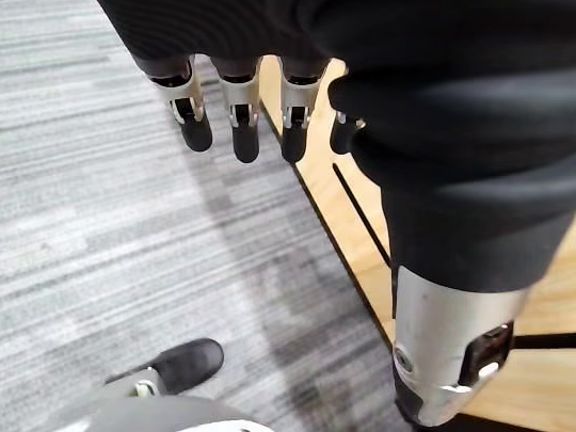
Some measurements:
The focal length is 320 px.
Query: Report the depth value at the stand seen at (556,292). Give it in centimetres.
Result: 30.9 cm
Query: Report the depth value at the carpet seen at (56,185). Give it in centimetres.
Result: 60.2 cm
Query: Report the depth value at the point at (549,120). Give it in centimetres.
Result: 4.9 cm
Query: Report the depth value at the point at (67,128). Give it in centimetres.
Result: 65.3 cm
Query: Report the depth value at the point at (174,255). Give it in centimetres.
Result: 60.5 cm
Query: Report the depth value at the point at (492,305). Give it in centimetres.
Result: 7.3 cm
